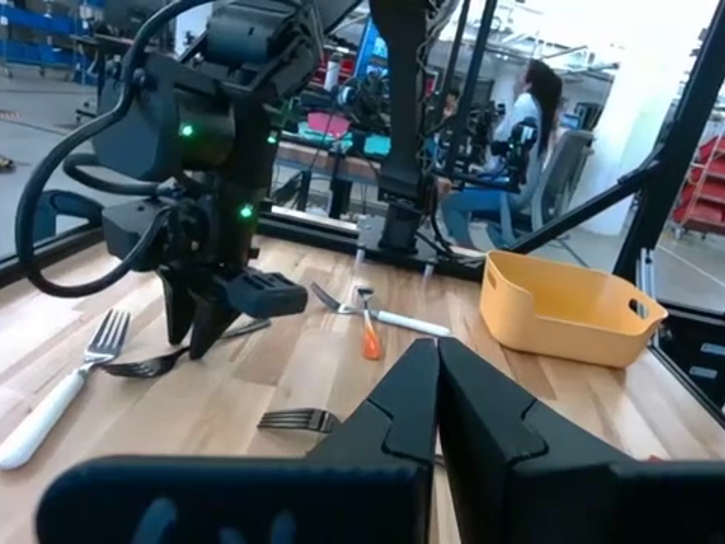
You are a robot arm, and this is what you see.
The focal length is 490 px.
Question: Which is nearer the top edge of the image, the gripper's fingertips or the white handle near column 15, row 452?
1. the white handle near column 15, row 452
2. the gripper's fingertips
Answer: 2

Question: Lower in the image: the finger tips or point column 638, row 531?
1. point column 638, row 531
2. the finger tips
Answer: 1

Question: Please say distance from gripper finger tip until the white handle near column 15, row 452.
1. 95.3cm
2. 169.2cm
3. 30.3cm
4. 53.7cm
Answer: 3

